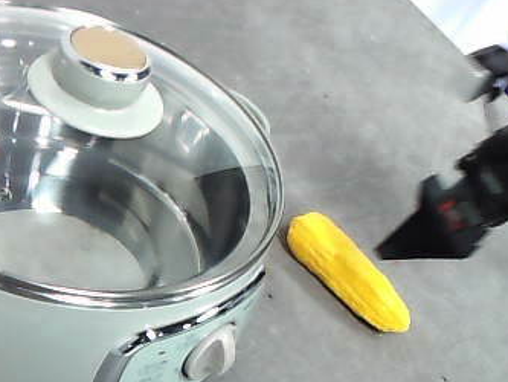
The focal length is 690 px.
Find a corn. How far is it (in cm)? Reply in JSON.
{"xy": [348, 269], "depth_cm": 58.7}
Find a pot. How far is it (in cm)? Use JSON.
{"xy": [35, 304], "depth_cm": 31.0}
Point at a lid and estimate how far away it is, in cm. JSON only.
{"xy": [51, 155], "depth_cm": 47.1}
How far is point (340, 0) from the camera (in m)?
1.04
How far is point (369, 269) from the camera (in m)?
0.59
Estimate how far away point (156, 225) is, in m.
0.50
